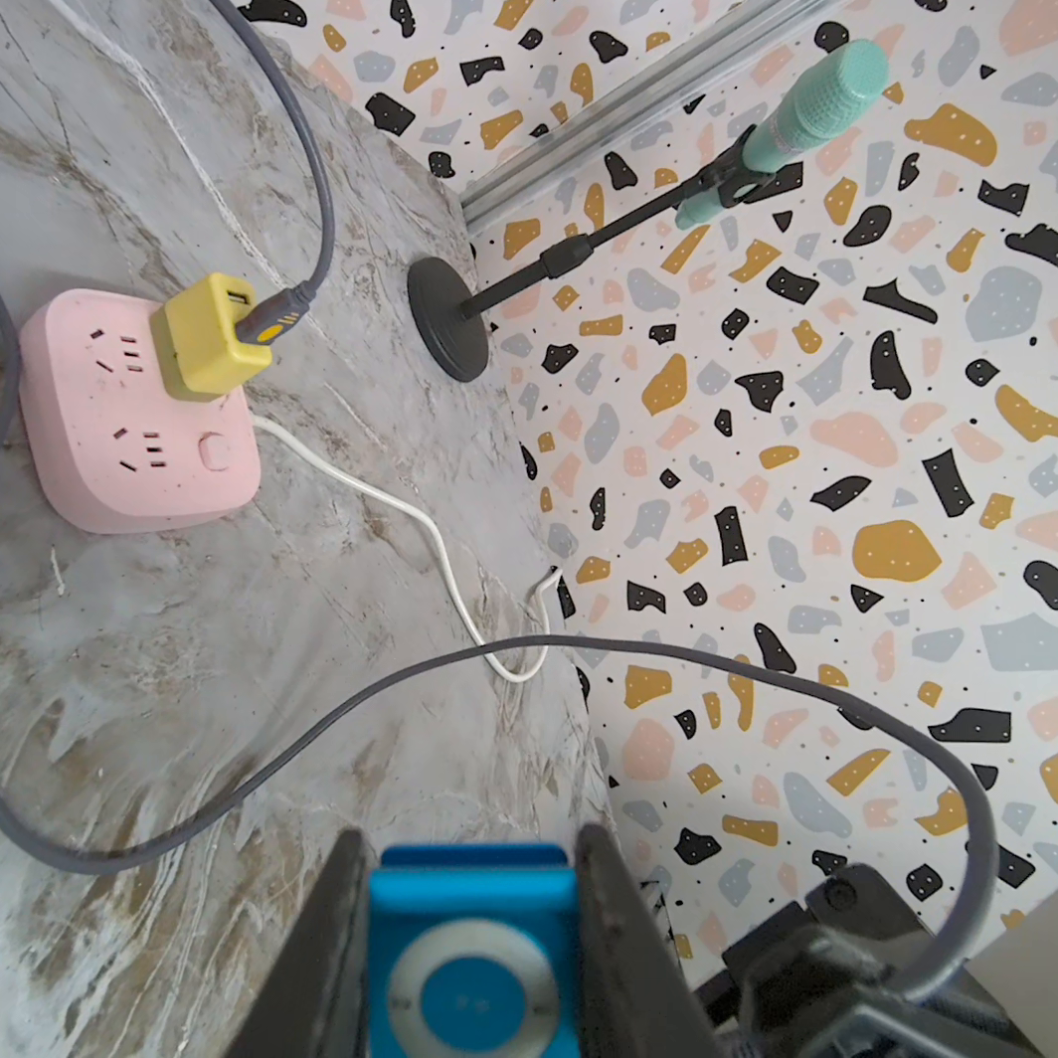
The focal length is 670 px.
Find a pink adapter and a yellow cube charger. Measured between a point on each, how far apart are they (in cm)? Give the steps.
Pink adapter: pixel (147, 463), depth ≈ 28.4 cm
Yellow cube charger: pixel (207, 364), depth ≈ 28.9 cm
Gap in the image plane ≈ 4.6 cm
Depth gap = 28.9 - 28.4 = 0.5 cm
Distance = √(gap in the image plane² + depth gap²) = √(4.6² + 0.5²) = 4.6 cm
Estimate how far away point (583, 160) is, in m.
0.74
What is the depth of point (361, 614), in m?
0.42
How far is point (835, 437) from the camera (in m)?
0.61
